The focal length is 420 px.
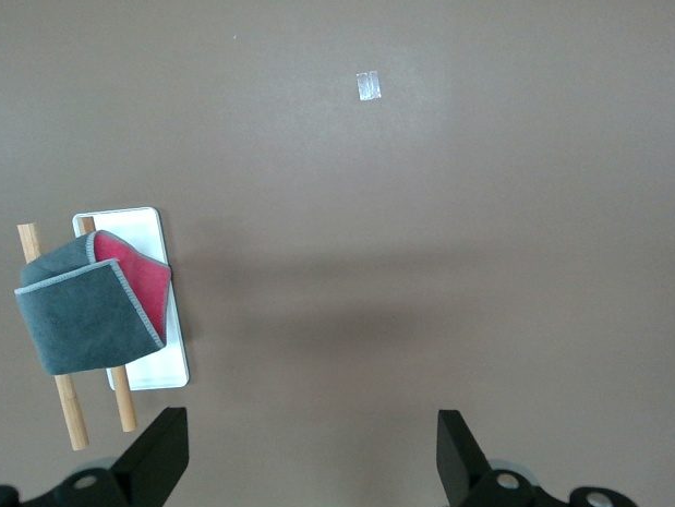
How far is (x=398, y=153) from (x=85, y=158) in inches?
15.11

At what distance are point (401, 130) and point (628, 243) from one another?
0.316 metres

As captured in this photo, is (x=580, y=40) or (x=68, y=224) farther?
(x=68, y=224)

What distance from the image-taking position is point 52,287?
40.8 cm

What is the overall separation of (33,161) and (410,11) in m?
0.489

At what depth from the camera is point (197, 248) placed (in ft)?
1.764

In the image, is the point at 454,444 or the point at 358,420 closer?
the point at 454,444

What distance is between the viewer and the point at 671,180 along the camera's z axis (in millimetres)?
502

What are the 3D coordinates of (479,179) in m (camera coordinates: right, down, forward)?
(0.171, -0.090, 0.509)

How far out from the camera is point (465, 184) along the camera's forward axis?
51.1cm

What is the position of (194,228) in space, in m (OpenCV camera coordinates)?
(-0.180, -0.031, 0.533)

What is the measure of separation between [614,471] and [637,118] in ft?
1.554

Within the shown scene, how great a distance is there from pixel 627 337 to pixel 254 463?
0.534 meters

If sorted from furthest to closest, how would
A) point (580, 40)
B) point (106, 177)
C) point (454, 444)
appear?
point (106, 177), point (580, 40), point (454, 444)

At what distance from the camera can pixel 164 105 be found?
505mm

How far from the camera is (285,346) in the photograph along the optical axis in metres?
0.559

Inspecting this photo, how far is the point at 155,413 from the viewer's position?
0.586m

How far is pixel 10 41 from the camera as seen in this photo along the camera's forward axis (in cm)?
49.7

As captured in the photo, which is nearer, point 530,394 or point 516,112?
point 516,112

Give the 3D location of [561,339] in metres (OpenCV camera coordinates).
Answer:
(0.292, 0.113, 0.545)

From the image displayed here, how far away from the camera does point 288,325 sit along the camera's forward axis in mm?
553

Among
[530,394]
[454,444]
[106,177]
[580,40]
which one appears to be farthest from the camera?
[530,394]

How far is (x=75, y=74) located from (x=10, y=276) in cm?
27.5
